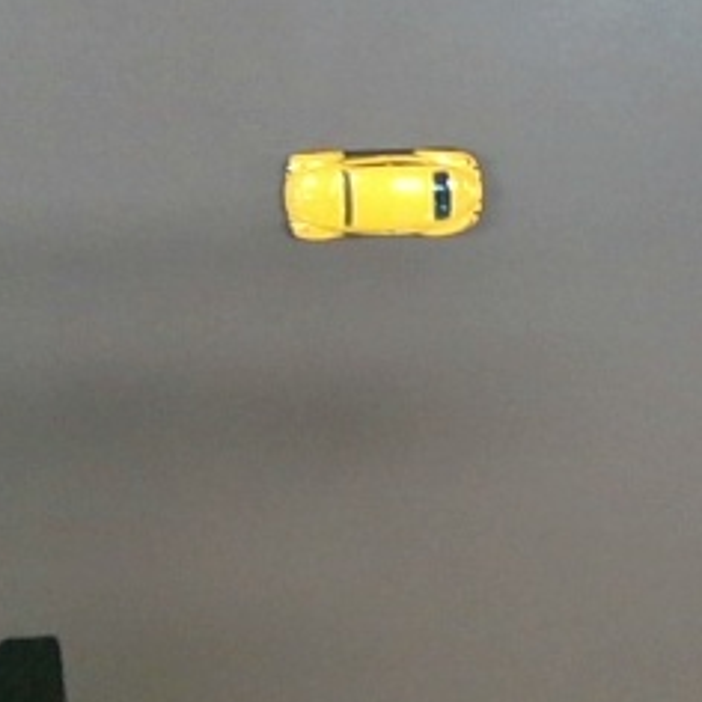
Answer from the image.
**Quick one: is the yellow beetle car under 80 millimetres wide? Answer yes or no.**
Yes.

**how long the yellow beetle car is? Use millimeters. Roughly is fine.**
I make the yellow beetle car about 103 millimetres.

